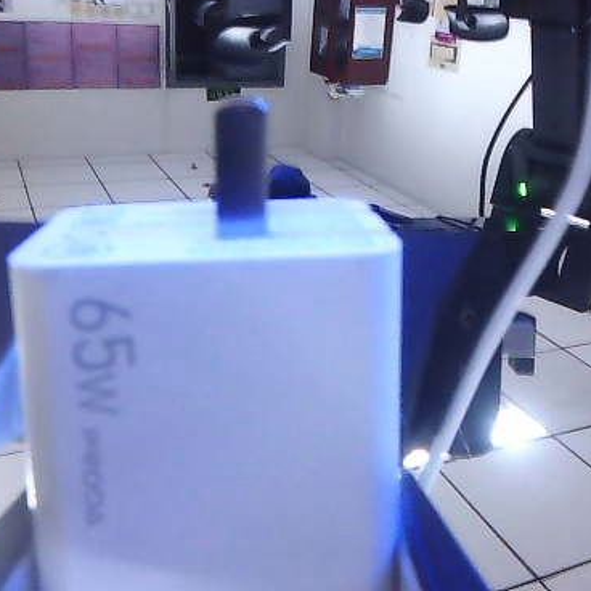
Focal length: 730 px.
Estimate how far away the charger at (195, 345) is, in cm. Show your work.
Physical size ~ 4.1 cm
Opposite edges: (18, 345), (400, 345)
Size in the image = 400 - 18 = 382 px
Distance = focal length * physical size / size in the image = 730 * 4.1 / 382 = 7.8 cm
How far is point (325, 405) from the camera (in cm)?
8.0
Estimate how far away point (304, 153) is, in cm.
668.5
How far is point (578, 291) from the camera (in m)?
0.52
